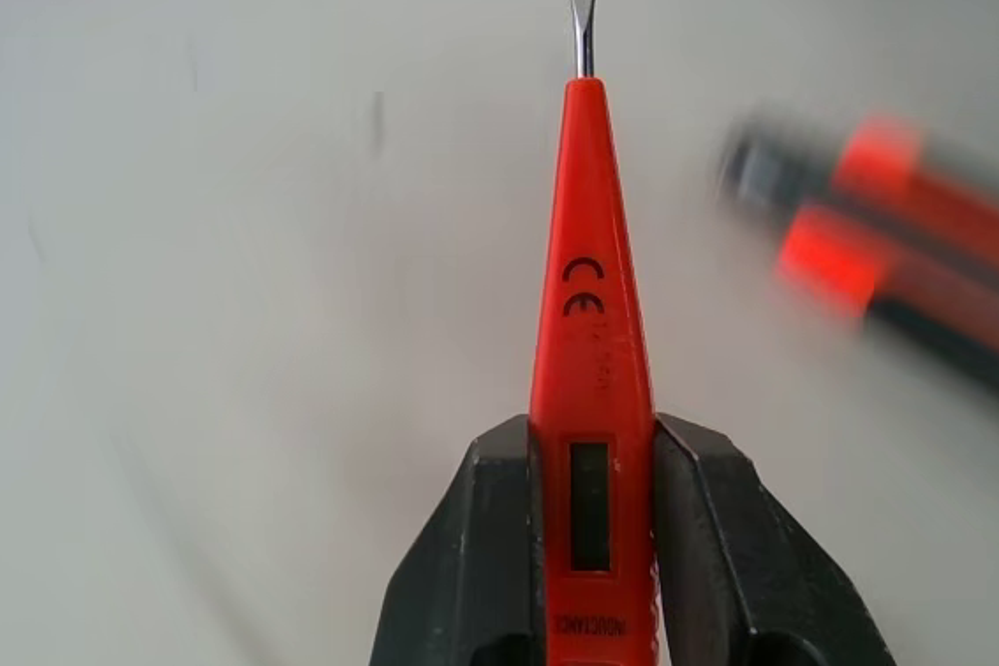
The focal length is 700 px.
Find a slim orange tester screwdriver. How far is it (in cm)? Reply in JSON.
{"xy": [589, 384], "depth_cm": 9.1}
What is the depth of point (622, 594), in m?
0.089
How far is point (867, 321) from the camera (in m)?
0.121
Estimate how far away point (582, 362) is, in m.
0.092
